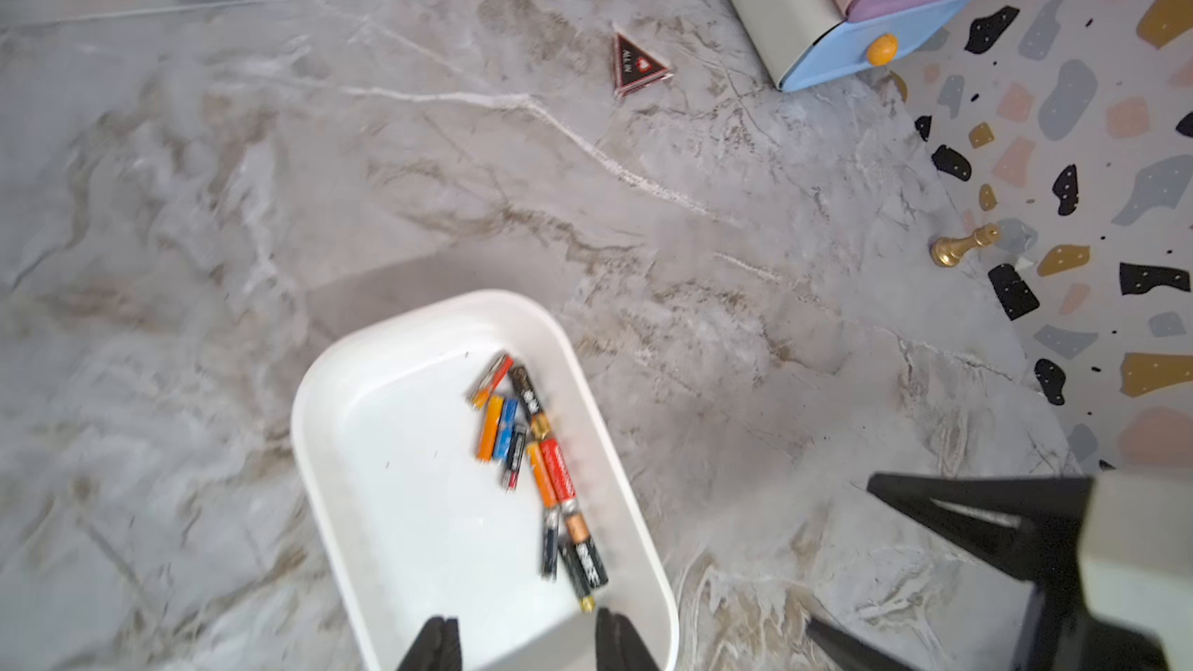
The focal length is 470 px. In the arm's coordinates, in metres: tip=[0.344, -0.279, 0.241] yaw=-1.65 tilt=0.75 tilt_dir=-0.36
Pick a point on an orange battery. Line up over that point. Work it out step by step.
Orange battery: pixel (494, 402)
Where the gripper would land: (445, 541)
Gap right in the picture ≈ 0.029 m
Gap up in the picture ≈ 0.086 m
Picture right, in the arm's axes = (cos(yaw), sin(yaw)) = (cos(-1.65), sin(-1.65)) = (-0.079, -0.997)
Picture up, in the arm's axes = (-sin(yaw), cos(yaw)) = (0.997, -0.079)
Move = gap right * picture right + gap up * picture up = 0.029 * (-0.079, -0.997) + 0.086 * (0.997, -0.079) = (0.083, -0.036) m
Goal = tip + move = (0.344, -0.279) + (0.083, -0.036) = (0.427, -0.315) m
Length of the move = sqrt(0.083^2 + (-0.036)^2) = 0.090 m
Lined up before moving (within 0.02 m)? 0.090 >= 0.02, so no
